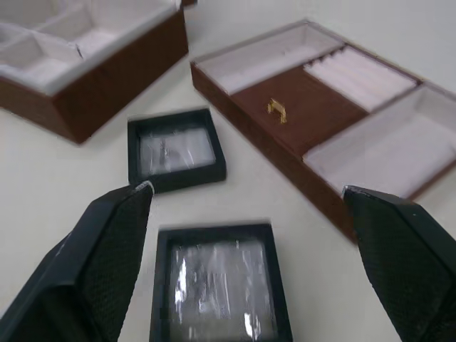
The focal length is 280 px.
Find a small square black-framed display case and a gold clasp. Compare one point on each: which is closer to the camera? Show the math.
Small square black-framed display case: at (209, 170), depth ~ 19.4 cm
Gold clasp: at (273, 105), depth ~ 22.1 cm
Compare the depths: 19.4 < 22.1
Answer: small square black-framed display case
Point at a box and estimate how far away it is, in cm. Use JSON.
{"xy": [338, 117], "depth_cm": 21.5}
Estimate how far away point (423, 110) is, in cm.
23.0
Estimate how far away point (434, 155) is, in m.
0.209
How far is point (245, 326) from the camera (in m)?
0.141
